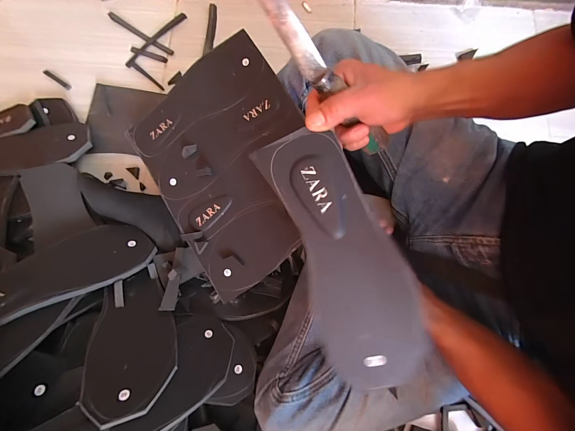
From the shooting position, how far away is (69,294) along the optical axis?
36.9cm

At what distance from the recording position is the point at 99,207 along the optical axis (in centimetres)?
44.9

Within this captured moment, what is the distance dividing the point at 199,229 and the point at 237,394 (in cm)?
24.0

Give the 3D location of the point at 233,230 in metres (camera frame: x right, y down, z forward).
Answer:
(-0.084, 0.024, 0.424)

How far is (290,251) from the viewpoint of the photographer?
40.9 centimetres

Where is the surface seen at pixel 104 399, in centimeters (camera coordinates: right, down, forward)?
(-20.4, 20.5, 30.5)

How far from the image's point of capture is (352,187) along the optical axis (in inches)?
10.18

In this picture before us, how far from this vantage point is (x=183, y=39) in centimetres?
58.9

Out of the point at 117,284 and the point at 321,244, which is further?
the point at 117,284

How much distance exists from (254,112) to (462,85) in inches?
10.76

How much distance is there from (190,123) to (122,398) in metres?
0.384

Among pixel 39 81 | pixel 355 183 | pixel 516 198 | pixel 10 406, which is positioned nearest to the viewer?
pixel 355 183

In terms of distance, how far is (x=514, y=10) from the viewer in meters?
0.604

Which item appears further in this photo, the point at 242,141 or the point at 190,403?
the point at 242,141

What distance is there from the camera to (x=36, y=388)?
0.325m

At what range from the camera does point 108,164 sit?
53.3 centimetres

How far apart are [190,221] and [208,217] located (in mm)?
30

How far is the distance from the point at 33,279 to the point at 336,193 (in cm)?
41.4

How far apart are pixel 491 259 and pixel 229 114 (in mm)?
414

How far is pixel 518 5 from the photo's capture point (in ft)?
1.985

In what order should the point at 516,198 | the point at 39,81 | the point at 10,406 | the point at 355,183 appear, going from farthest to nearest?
the point at 39,81
the point at 516,198
the point at 10,406
the point at 355,183

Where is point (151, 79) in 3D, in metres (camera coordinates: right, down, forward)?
(-0.283, -0.283, 0.570)
